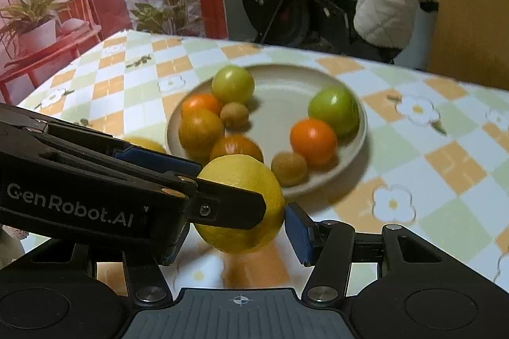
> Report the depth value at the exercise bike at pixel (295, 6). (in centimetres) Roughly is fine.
I'd say 112 centimetres.
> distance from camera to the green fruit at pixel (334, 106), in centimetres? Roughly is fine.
It's about 25 centimetres away.
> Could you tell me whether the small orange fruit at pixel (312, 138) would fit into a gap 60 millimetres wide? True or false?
True.
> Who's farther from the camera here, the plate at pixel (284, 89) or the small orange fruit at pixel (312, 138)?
The plate is more distant.
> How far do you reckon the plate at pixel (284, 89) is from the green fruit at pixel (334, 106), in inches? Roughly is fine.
About 4 inches.
